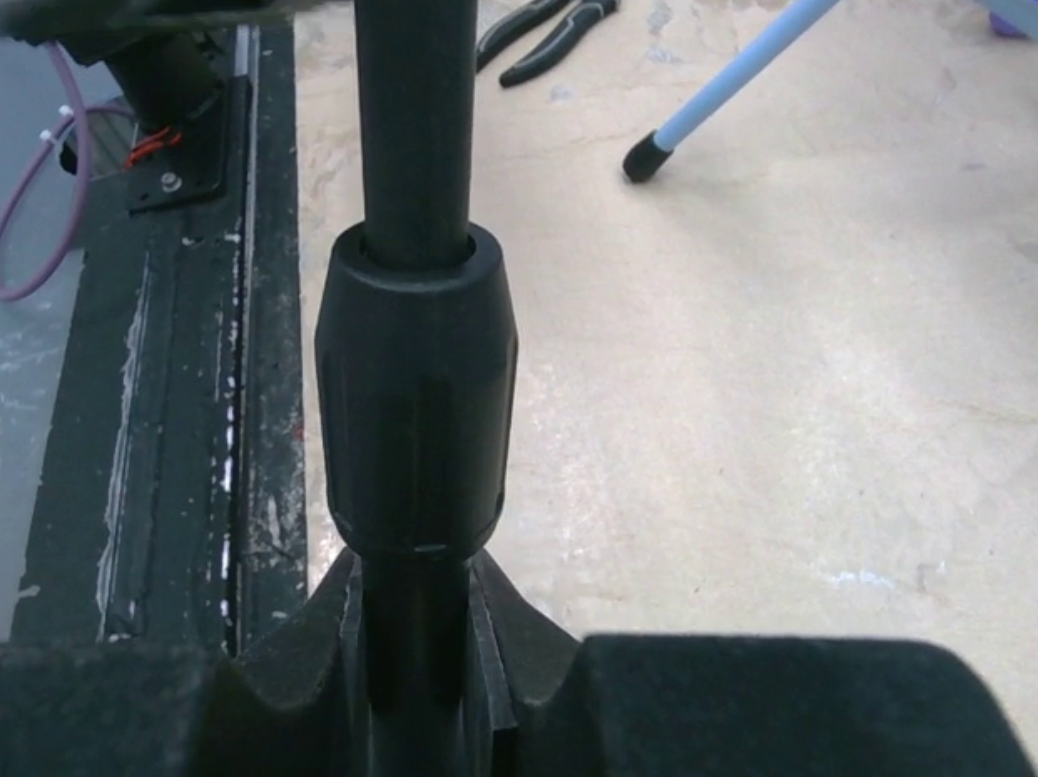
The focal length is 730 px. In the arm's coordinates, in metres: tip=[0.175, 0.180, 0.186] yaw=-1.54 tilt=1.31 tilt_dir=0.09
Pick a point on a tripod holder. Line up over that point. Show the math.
Tripod holder: pixel (413, 680)
Where the gripper would land: (417, 566)
Error right in the picture ≈ 0.005 m
Error up in the picture ≈ -0.026 m
Picture right, in the arm's axes = (cos(yaw), sin(yaw)) = (cos(-1.54), sin(-1.54)) = (0.031, -1.000)
Picture up, in the arm's axes = (-sin(yaw), cos(yaw)) = (1.000, 0.031)
Move = error right × picture right + error up × picture up = 0.005 × (0.031, -1.000) + (-0.026) × (1.000, 0.031) = (-0.026, -0.006) m
Target = tip + move = (0.175, 0.180) + (-0.026, -0.006) = (0.149, 0.174) m
Distance to move = √((-0.026)² + (-0.006)²) = 0.027 m
Already lined up (within 0.02 m)? 0.027 ≥ 0.02, so no
